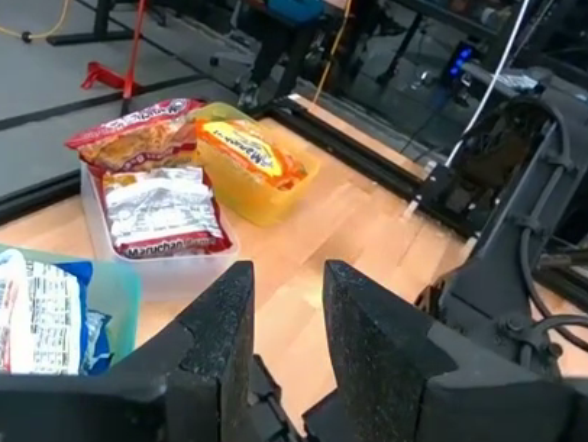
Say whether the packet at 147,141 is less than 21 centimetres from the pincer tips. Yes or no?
no
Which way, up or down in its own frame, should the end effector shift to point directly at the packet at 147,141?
down
